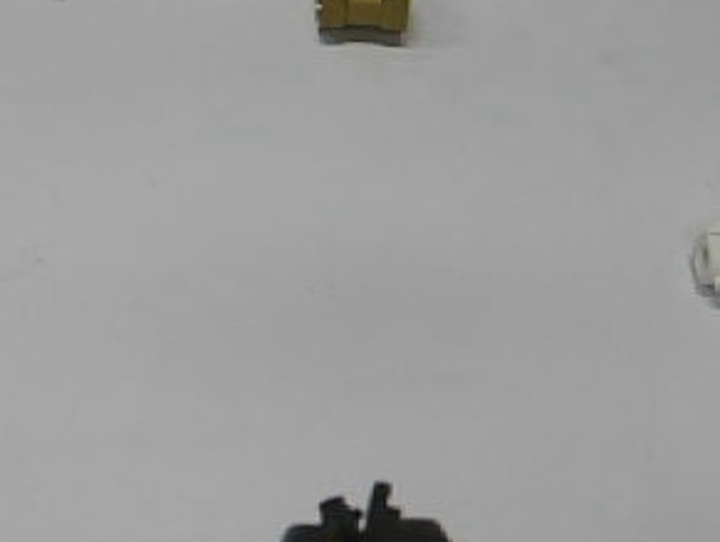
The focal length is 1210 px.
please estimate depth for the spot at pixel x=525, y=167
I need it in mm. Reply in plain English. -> Looks like 445 millimetres.
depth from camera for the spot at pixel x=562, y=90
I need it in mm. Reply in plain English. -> About 470 millimetres.
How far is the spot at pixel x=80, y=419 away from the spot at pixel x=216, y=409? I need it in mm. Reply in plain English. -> That's roughly 41 millimetres.
